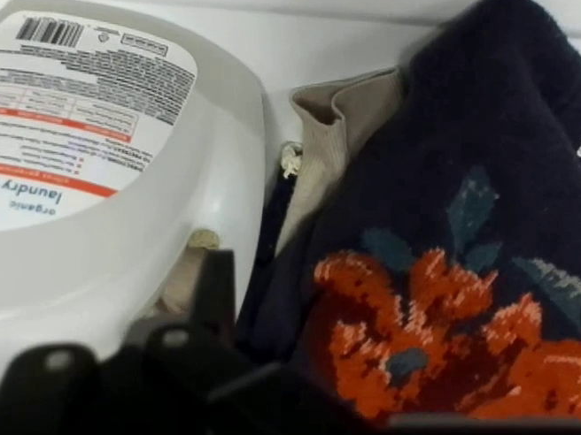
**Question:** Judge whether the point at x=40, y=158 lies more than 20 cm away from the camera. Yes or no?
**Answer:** Yes

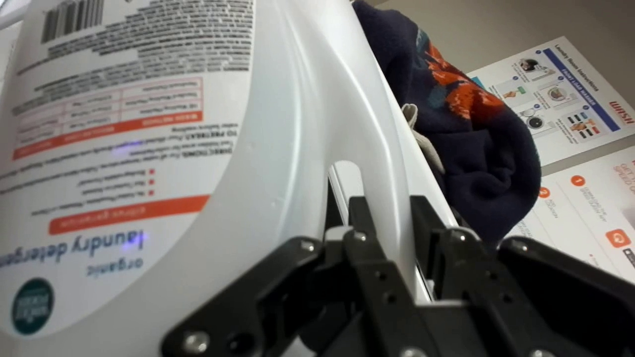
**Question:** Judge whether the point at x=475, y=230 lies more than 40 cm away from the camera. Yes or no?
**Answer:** Yes

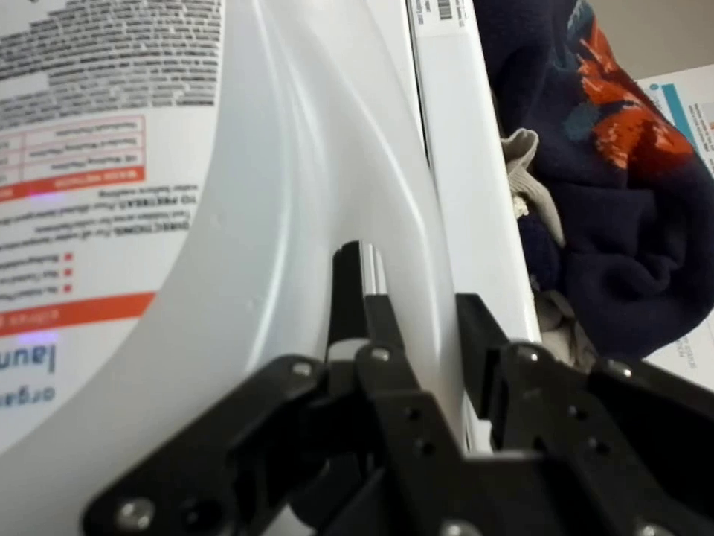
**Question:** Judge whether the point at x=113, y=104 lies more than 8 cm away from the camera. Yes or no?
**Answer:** Yes

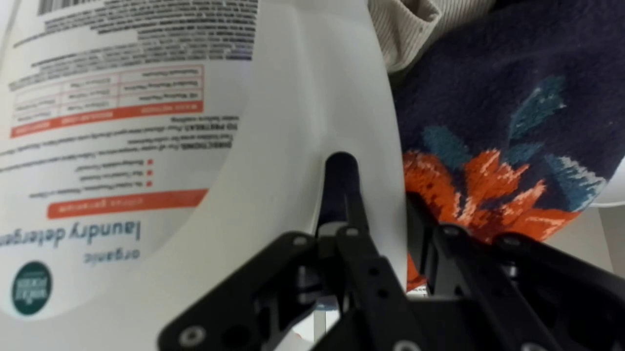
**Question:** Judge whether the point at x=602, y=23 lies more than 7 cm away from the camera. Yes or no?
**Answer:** Yes

